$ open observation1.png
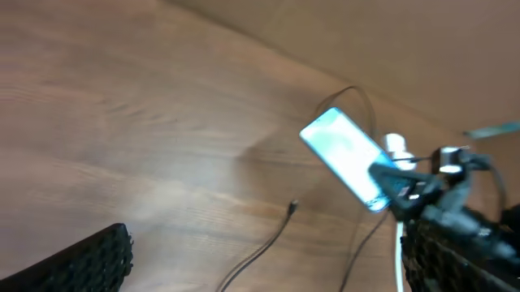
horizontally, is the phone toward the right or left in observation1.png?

Right.

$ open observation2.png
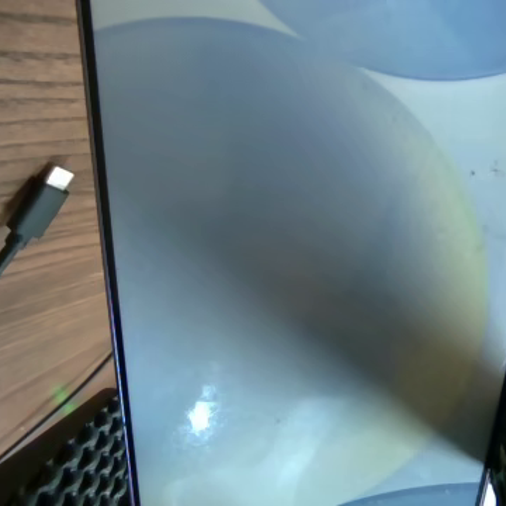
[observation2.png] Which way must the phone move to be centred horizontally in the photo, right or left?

Left.

